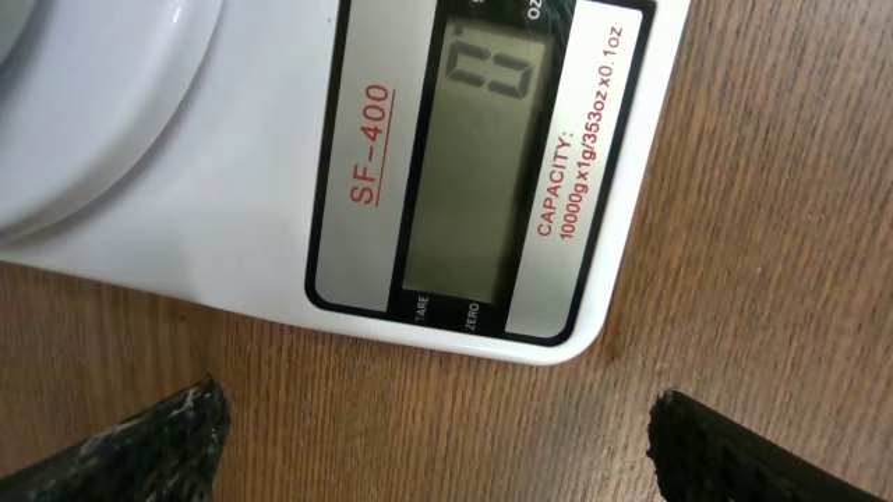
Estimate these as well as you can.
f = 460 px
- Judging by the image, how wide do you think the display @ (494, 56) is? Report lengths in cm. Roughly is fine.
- 2 cm.
